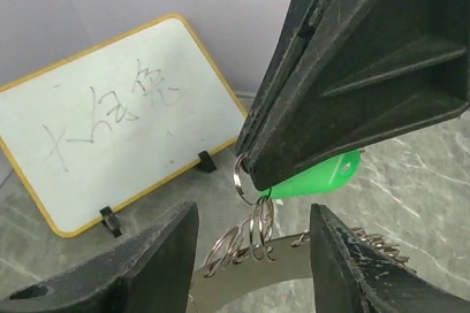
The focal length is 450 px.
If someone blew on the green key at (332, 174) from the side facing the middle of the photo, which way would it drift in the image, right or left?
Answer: right
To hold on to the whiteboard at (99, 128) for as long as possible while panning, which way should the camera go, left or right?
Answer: left
